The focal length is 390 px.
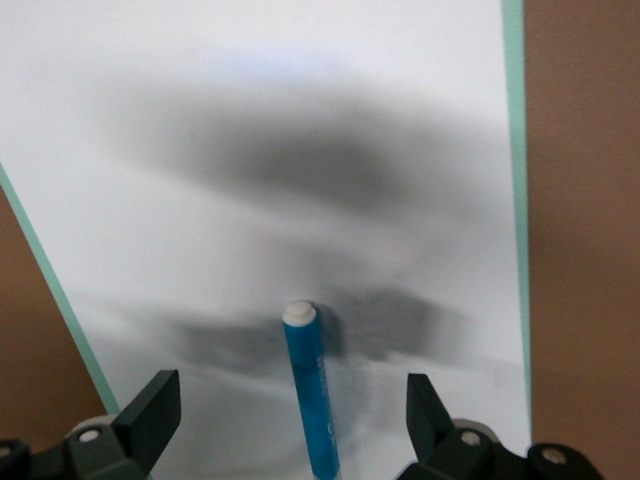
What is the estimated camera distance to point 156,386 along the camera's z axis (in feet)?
0.437

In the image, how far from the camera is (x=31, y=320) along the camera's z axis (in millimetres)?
194

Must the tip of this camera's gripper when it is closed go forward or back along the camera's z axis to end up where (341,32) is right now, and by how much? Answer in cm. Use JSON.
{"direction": "back", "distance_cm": 2.0}

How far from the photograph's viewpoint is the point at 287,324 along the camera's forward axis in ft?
0.567

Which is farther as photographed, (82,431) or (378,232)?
(378,232)

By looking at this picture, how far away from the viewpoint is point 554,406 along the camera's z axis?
19.6 centimetres

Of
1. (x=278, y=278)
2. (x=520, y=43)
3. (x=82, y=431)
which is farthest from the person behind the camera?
(x=278, y=278)

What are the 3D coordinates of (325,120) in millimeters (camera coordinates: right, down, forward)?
(1, -48, 154)

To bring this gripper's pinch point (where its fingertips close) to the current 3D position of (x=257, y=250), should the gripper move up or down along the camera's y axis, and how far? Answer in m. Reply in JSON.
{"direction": "up", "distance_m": 0.056}

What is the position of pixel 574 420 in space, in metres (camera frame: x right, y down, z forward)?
(0.130, 0.092, 0.198)

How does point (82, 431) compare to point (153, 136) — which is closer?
point (82, 431)

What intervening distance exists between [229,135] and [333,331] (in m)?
0.101

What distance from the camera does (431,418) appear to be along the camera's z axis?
116 mm

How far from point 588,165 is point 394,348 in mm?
115

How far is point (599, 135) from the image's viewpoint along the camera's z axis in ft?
0.501

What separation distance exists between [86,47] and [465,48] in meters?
0.146

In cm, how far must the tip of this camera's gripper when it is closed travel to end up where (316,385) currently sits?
2.0

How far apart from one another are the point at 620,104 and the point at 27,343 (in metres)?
0.293

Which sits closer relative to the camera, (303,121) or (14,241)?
(303,121)

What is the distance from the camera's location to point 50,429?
21.8cm

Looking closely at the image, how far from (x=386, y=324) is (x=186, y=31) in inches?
5.87

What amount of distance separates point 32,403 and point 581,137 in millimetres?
300

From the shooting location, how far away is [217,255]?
6.89 inches

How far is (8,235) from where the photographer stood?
179 mm

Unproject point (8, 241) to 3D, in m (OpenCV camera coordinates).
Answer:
(-0.148, 0.000, 0.180)

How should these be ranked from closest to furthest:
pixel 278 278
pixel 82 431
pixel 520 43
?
pixel 82 431, pixel 520 43, pixel 278 278

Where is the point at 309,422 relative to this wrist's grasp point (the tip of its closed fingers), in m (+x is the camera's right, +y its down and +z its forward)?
(0.004, 0.029, 0.025)
